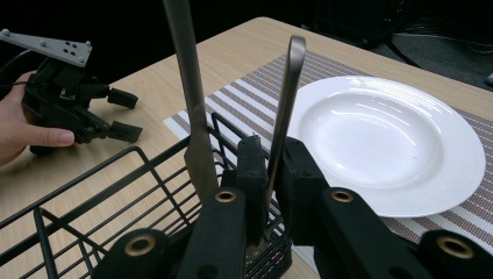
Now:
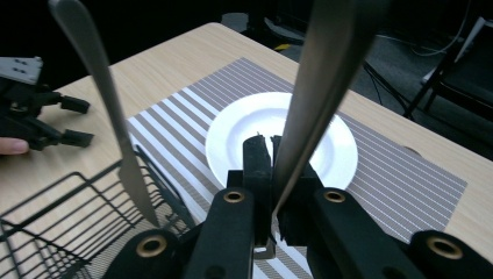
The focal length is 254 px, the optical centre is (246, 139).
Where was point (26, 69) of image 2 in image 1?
[76, 51]
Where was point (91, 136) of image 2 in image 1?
[139, 129]
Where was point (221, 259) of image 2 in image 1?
on the gripper
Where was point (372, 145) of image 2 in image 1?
[486, 136]
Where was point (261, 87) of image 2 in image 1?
[324, 76]
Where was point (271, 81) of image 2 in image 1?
[334, 69]
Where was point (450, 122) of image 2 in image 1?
out of view
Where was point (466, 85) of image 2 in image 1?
out of view
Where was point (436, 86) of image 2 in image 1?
out of view
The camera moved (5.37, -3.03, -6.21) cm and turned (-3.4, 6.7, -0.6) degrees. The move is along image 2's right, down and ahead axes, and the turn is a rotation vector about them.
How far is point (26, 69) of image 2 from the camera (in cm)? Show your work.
In image 1: (76, 51)
Lens distortion: small
Without the rotation = (76, 51) rotated by (3.4, -6.7, 0.6) degrees = (25, 22)
Disparity in y = 22 − 69 = -47 px
Pixels from centre = 22 − 139 = -117 px
Depth = (focal length × move down − pixels from centre × move ahead) ÷ disparity = (254 × (-3.03) − (-117) × (-6.21)) ÷ (-47) = (-769.62 − 726.57) ÷ (-47) = -1496.19 ÷ (-47) = 31.8 cm
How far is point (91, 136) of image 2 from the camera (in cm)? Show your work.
In image 1: (139, 129)
Lens distortion: small
Without the rotation = (139, 129) rotated by (3.4, -6.7, 0.6) degrees = (102, 111)
Disparity in y = 111 − 136 = -25 px
Pixels from centre = 111 − 139 = -28 px
Depth = (focal length × move down − pixels from centre × move ahead) ÷ disparity = (254 × (-3.03) − (-28) × (-6.21)) ÷ (-25) = (-769.62 − 173.88) ÷ (-25) = -943.5 ÷ (-25) = 37.7 cm
